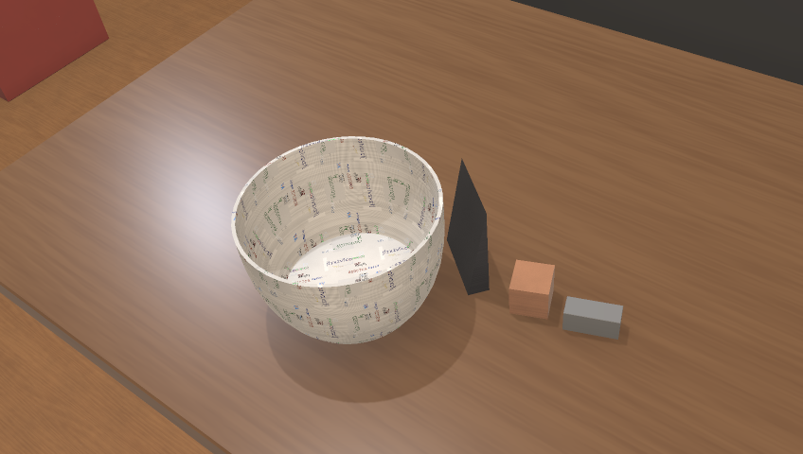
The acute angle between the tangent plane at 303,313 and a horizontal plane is 85 deg.
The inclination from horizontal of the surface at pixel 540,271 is 0 deg.
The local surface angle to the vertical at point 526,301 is 0 deg.
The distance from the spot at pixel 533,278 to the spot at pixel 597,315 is 59 millimeters.
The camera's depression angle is 46 deg.
